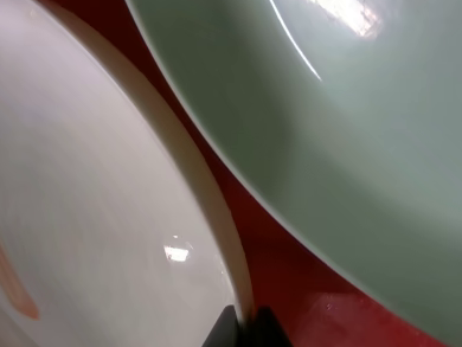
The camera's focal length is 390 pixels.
Question: The plate at (405, 100) relative to the end effector axis, up/down, as seen from the wrist camera, in cm? A rough figure will do. Number only. Use signs: + is up.
Answer: 5

Question: Left or right: which way must the jaws travel to line up with the plate at (405, 100)?
Answer: right

Question: i need the depth for the plate at (405, 100)
Use cm. A rough figure will do. Number only.
Answer: 8

